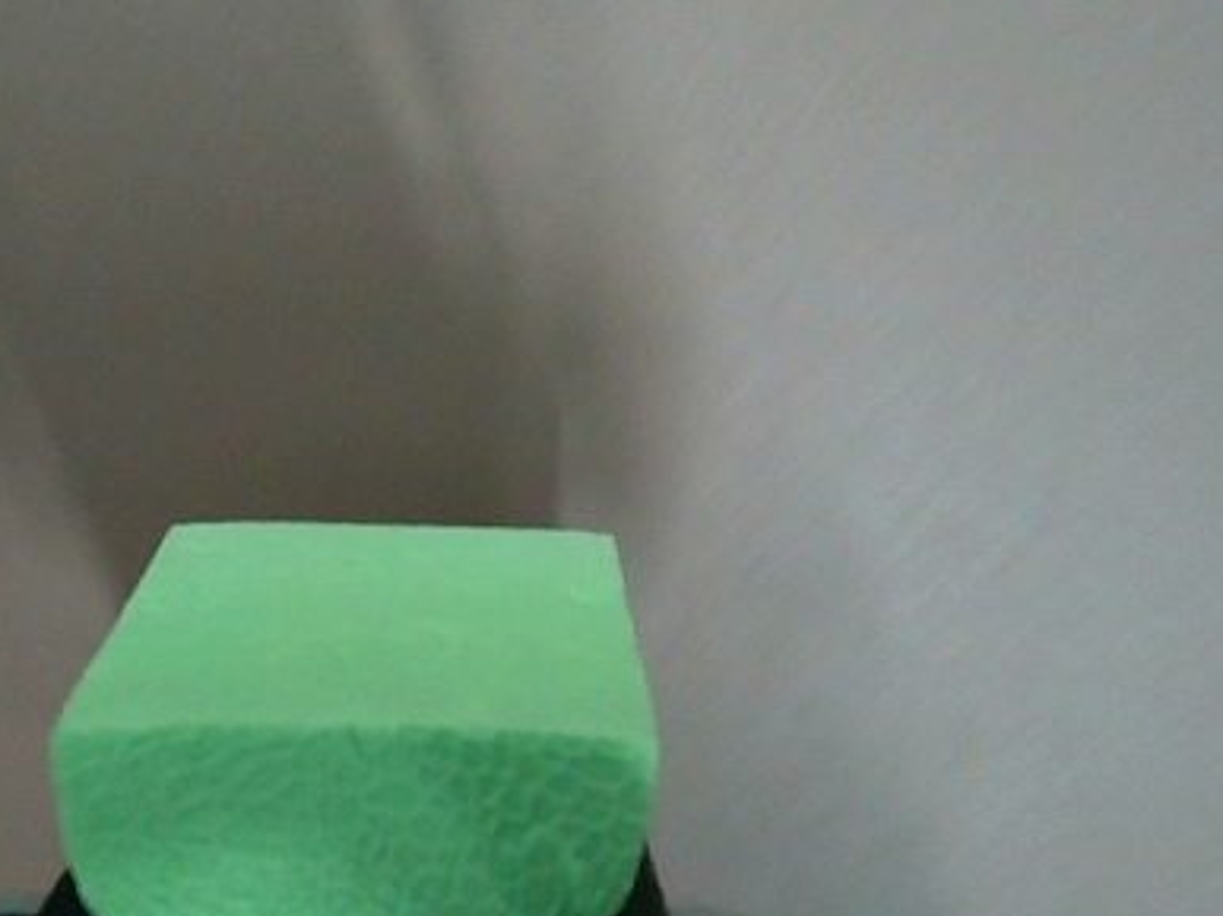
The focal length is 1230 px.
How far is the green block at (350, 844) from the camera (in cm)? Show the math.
Actual span ~ 5.4 cm
Edges: (68, 844), (641, 844)
Apparent span = 641 - 68 = 573 px
Depth = focal length * actual span / apparent span = 1230 * 5.4 / 573 = 11.6 cm
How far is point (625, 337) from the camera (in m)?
0.186
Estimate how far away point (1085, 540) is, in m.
0.188
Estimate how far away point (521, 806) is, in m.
0.116
